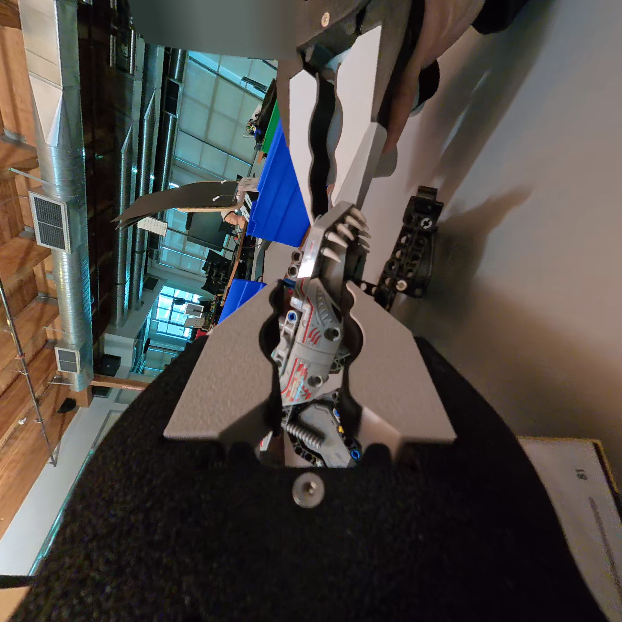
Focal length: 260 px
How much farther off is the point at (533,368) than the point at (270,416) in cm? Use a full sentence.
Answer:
The point at (533,368) is more remote from the camera than the point at (270,416) by 4.0 centimetres.
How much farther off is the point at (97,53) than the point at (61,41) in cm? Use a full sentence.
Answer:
The point at (97,53) is more remote from the camera than the point at (61,41) by 132.2 centimetres.
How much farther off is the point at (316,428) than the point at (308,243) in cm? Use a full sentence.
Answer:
The point at (316,428) is more remote from the camera than the point at (308,243) by 4.3 centimetres.
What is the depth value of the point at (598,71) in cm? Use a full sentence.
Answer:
The camera is separated from the point at (598,71) by 12.0 centimetres.
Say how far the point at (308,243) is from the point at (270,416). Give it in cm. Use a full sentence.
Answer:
From the point at (308,243) to the point at (270,416) it is 8.7 centimetres.
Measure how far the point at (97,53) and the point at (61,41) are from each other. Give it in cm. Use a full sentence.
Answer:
The straight-line distance between the point at (97,53) and the point at (61,41) is 194.8 centimetres.
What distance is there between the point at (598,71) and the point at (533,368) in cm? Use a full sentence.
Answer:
The 3D distance between the point at (598,71) and the point at (533,368) comes to 13.9 centimetres.
